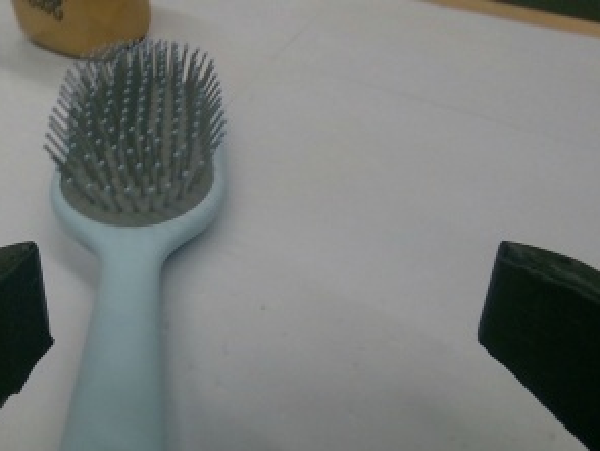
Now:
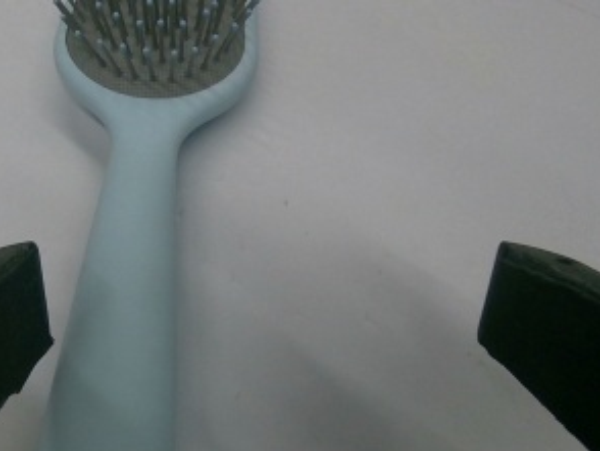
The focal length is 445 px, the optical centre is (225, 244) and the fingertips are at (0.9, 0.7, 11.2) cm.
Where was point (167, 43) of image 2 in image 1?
[146, 180]
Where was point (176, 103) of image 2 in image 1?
[157, 228]
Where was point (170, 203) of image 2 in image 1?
[154, 317]
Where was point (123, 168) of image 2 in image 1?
[112, 285]
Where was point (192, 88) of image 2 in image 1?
[170, 215]
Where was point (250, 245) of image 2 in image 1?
[232, 350]
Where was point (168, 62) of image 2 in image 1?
[147, 196]
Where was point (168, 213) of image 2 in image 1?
[153, 326]
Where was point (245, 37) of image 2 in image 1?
[213, 169]
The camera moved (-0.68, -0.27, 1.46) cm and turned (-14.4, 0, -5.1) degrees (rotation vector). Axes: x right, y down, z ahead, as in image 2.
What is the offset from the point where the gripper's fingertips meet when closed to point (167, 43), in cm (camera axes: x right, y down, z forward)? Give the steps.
Same point in image 1: (146, 180)
Lens distortion: small
Corrected for the turn = (146, 180) rotated by (14.4, 0, 5.1) degrees = (152, 51)
Parallax in x = 152 − 167 = -15 px
Pixels from centre = 152 − 225 = -73 px
Depth = (focal length × move right − pixels from centre × move ahead) / parallax = (445 × (-0.68) − (-73) × 1.46) / (-15) = (-302.6 − (-106.58)) / (-15) = -196.02 / (-15) = 13.1 cm
Right of the camera = (x − centre x) × depth / focal length = (167 − 225) × 13.1 / 445 = -1.7 cm
Down from the camera = (y − centre y) × depth / focal length = (43 − 244) × 13.1 / 445 = -5.9 cm
Offset = (right, down, depth) − fingertips = (-1.7, -5.9, 13.1) − (0.9, 0.7, 11.2) = (-2.6, -6.6, 1.9) cm
Between the fingers? no
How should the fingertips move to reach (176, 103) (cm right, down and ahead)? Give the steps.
Same point in image 1: (157, 228)
Lens distortion: small
Corrected for the turn = (157, 228) rotated by (14.4, 0, 5.1) degrees = (161, 106)
Parallax in x = 161 − 176 = -15 px
Pixels from centre = 161 − 225 = -64 px
Depth = (focal length × move right − pixels from centre × move ahead) / parallax = (445 × (-0.68) − (-64) × 1.46) / (-15) = (-302.6 − (-93.44)) / (-15) = -209.16 / (-15) = 13.9 cm
Right of the camera = (x − centre x) × depth / focal length = (176 − 225) × 13.9 / 445 = -1.5 cm
Down from the camera = (y − centre y) × depth / focal length = (103 − 244) × 13.9 / 445 = -4.4 cm
Offset = (right, down, depth) − fingertips = (-1.5, -4.4, 13.9) − (0.9, 0.7, 11.2) = (-2.4, -5.1, 2.7) cm
Between the fingers? no
